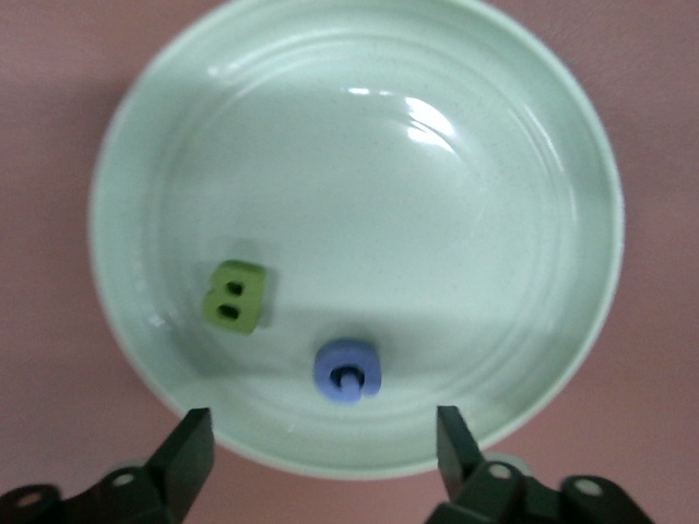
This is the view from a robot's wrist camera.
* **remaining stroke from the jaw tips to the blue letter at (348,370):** 34mm.
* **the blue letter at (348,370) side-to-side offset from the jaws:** 10mm right.
